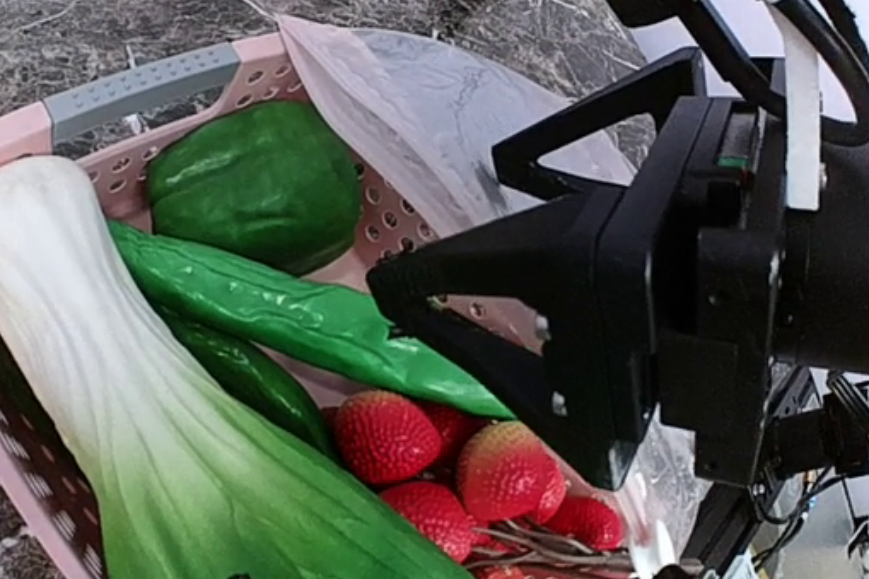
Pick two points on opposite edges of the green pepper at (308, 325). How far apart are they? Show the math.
Real span: about 2.9 cm
Opposite edges: (297, 358), (323, 284)
Span in pixels = sqrt((323 - 297)^2 + (358 - 284)^2) = 78 px
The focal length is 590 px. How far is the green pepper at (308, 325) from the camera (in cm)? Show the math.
Distance from the camera = focal length * real span / span in pixels = 590 * 2.9 / 78 = 21.9 cm
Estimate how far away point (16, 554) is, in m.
0.168
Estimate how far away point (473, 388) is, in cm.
22.3
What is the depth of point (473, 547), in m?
0.221
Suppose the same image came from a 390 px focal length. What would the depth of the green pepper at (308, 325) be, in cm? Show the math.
Distance from the camera = focal length * real span / span in pixels = 390 * 2.9 / 78 = 14.5 cm
